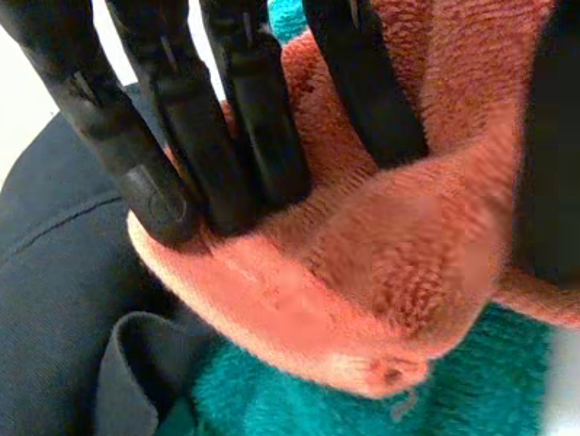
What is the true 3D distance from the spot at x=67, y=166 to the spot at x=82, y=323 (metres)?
0.047 m
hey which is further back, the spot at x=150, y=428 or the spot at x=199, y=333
the spot at x=199, y=333
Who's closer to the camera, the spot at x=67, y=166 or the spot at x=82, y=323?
the spot at x=82, y=323
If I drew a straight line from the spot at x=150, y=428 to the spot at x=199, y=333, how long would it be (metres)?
0.027 m
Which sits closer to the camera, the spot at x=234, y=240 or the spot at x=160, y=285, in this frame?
the spot at x=234, y=240
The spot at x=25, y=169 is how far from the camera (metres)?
0.169 m
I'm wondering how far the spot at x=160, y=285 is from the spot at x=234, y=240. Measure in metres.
0.043 m
